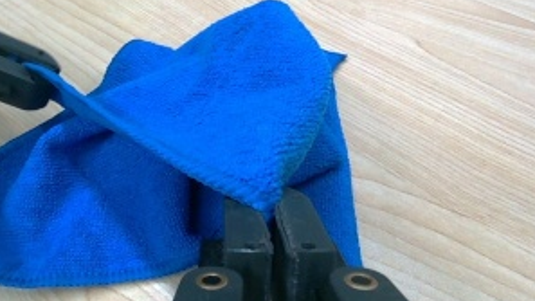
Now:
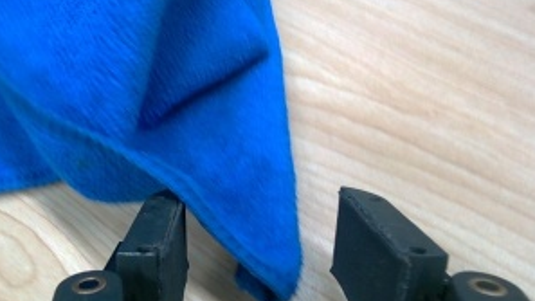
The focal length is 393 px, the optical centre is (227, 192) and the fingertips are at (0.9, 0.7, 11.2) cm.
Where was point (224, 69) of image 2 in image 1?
[307, 173]
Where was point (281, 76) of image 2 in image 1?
[350, 182]
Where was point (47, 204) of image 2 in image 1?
[162, 293]
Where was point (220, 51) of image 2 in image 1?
[308, 160]
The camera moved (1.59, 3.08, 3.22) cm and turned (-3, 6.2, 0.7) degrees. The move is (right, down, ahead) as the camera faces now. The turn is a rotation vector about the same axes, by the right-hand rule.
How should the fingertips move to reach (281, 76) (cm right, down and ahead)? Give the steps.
Same point in image 1: (350, 182)
Lens distortion: small
With the camera's turn undone = (350, 182) rotated by (3, -6.2, -0.7) degrees = (305, 161)
Shift in y = 161 − 76 = 85 px
Pixels from centre = 161 − 192 = -31 px
Depth = (focal length × move down − pixels from centre × move ahead) ÷ shift = (393 × 3.08 − (-31) × 3.22) ÷ 85 = (1210.44 − (-99.82)) ÷ 85 = 1310.26 ÷ 85 = 15.4 cm
Right of the camera = (x − centre x) × depth ÷ focal length = (281 − 227) × 15.4 ÷ 393 = 2.1 cm
Down from the camera = (y − centre y) × depth ÷ focal length = (76 − 192) × 15.4 ÷ 393 = -4.5 cm
Offset = (right, down, depth) − fingertips = (2.1, -4.5, 15.4) − (0.9, 0.7, 11.2) = (1.2, -5.2, 4.2) cm
Between the fingers? no
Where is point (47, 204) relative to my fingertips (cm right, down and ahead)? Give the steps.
Same point in image 1: (162, 293)
Lens distortion: small
With the camera's turn undone = (162, 293) rotated by (3, -6.2, -0.7) degrees = (120, 275)
Shift in x = 120 − 47 = 73 px
Pixels from centre = 120 − 227 = -107 px
Depth = (focal length × move right − pixels from centre × move ahead) ÷ shift = (393 × 1.59 − (-107) × 3.22) ÷ 73 = (624.87 − (-344.54)) ÷ 73 = 969.41 ÷ 73 = 13.3 cm
Right of the camera = (x − centre x) × depth ÷ focal length = (47 − 227) × 13.3 ÷ 393 = -6.1 cm
Down from the camera = (y − centre y) × depth ÷ focal length = (204 − 192) × 13.3 ÷ 393 = 0.4 cm
Offset = (right, down, depth) − fingertips = (-6.1, 0.4, 13.3) − (0.9, 0.7, 11.2) = (-7.0, -0.3, 2.1) cm
Between the fingers? no
